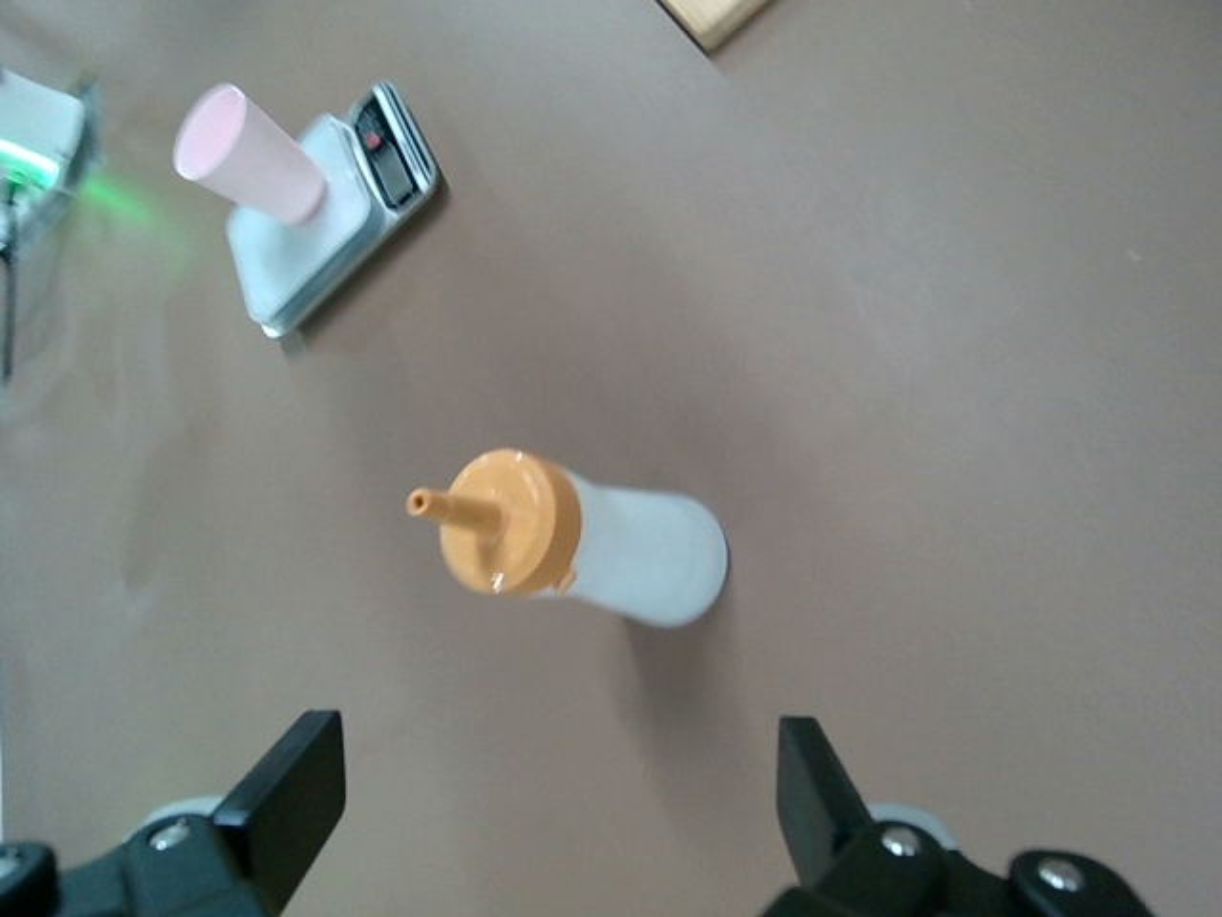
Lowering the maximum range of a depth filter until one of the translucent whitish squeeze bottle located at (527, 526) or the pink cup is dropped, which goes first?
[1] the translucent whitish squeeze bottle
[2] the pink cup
[2] the pink cup
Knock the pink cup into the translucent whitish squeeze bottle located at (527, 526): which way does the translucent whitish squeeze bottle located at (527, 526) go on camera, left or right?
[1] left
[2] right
[2] right
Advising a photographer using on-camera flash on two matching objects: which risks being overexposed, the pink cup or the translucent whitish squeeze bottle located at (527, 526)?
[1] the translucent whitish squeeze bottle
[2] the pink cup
[1] the translucent whitish squeeze bottle
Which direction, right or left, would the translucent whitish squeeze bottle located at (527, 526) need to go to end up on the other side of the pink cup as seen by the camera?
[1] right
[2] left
[2] left
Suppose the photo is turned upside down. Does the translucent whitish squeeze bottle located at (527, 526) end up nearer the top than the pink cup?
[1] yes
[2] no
[1] yes
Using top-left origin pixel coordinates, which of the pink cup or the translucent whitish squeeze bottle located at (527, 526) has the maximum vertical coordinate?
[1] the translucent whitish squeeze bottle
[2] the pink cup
[1] the translucent whitish squeeze bottle
